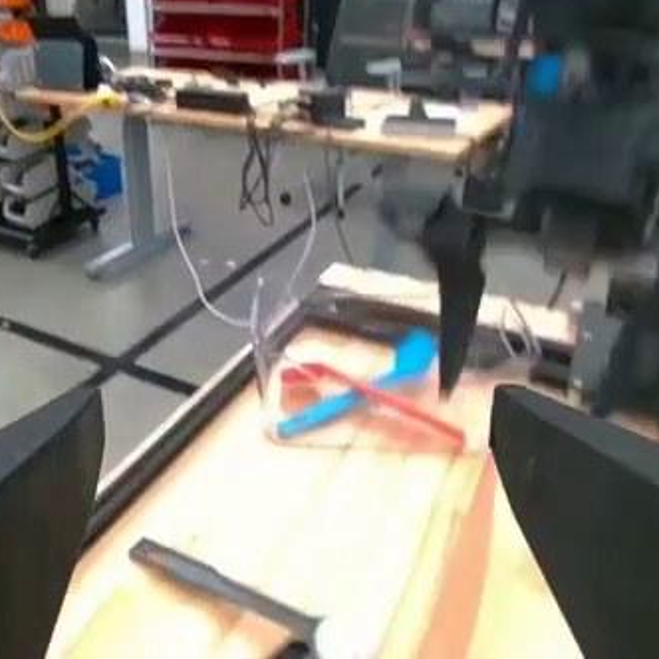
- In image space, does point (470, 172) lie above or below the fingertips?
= above
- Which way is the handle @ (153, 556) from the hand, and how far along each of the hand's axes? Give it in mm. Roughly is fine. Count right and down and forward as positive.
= -81, 289, 296
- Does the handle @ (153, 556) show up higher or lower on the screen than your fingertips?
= lower
